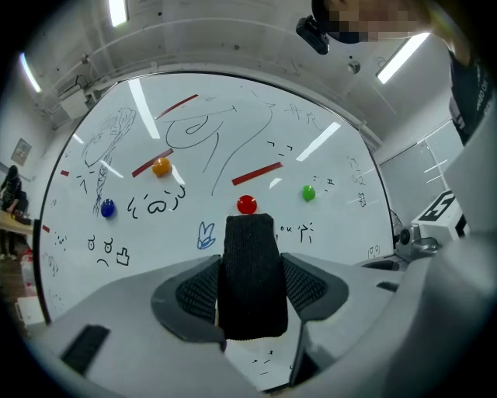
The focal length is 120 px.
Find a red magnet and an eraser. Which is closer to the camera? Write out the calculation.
Red magnet: at (246, 204), depth ≈ 16.9 cm
Eraser: at (250, 281), depth ≈ 9.5 cm
Depths: 9.5 < 16.9
Answer: eraser
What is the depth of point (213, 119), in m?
0.215
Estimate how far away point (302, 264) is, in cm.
8.4
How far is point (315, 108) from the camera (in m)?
0.363
